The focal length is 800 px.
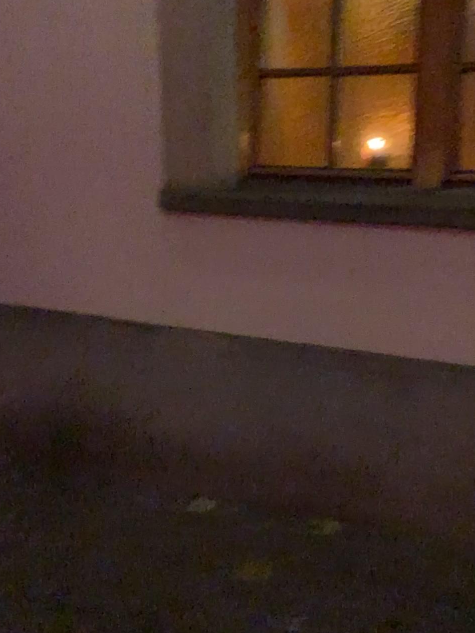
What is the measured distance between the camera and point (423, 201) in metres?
2.33

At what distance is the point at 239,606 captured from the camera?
2176 millimetres

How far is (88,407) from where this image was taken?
3045 millimetres

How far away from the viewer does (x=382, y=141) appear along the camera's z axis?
2525 millimetres

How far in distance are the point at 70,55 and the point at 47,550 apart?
1669mm

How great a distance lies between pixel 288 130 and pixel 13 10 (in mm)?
1106

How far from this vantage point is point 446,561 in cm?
231

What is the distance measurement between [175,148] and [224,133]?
0.17 metres

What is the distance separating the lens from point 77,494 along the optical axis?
2938mm

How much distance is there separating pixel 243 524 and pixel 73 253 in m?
1.15

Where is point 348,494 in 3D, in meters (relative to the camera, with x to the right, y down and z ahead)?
(0.36, 0.57, 2.57)

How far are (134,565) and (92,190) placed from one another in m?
1.29

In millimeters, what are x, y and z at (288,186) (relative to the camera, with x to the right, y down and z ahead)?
(167, -427, 2592)

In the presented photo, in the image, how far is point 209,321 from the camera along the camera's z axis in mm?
2733

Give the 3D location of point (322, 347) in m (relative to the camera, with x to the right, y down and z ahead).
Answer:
(0.27, 0.10, 2.52)

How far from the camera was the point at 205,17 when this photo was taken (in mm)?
2596

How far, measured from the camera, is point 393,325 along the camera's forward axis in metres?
2.40
